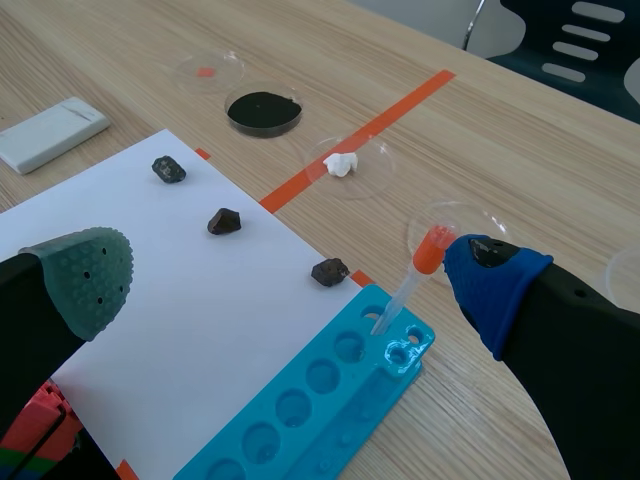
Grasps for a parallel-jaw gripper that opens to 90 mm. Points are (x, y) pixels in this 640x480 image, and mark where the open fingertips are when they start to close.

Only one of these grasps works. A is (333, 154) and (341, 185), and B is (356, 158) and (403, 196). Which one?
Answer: A

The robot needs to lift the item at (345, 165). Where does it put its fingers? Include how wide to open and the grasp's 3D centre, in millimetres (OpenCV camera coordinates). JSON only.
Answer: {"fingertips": [[318, 182], [364, 154]], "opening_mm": 64, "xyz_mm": [16, -71, 394]}

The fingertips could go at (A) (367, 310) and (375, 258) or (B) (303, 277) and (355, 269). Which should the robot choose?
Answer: B

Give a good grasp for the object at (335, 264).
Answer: [[326, 257], [334, 297]]

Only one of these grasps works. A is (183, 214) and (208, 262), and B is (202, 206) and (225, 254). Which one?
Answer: B

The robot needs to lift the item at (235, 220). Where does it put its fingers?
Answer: [[199, 243], [248, 209]]

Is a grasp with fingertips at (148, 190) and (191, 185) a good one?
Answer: No

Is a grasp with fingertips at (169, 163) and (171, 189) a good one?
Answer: Yes

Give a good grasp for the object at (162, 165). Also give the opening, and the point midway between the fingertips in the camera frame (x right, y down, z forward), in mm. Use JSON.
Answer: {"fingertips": [[140, 179], [199, 170]], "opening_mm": 56, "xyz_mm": [-151, -61, 378]}

